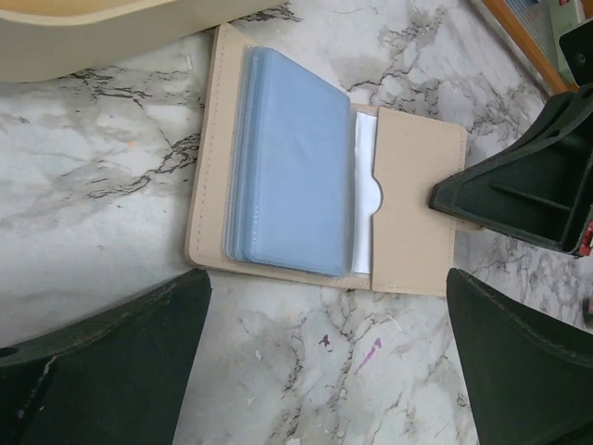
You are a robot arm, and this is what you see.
- Right or left: which way to slide the gripper toward the oval beige tray at (23,41)?
- The answer is left.
